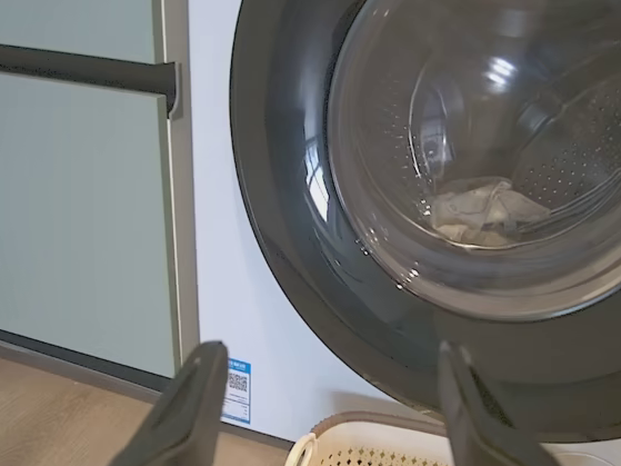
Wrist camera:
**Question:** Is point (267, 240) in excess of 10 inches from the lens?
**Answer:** Yep

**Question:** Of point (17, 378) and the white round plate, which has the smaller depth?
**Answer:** White round plate not found

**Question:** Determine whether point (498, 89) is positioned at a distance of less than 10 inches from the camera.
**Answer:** Nope

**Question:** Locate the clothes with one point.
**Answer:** (488, 215)

